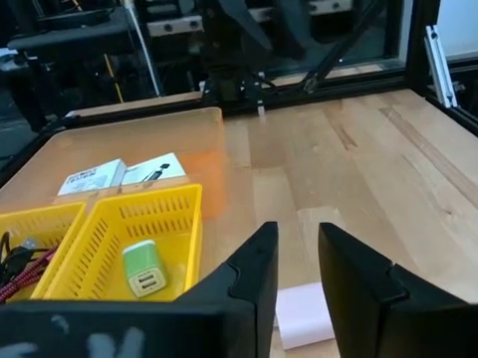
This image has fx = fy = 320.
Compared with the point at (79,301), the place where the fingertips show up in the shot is higher.
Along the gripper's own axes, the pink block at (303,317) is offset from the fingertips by 0.5 inches to the right, 4.4 inches down and 3.4 inches forward.
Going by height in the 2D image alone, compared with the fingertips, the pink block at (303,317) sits lower.
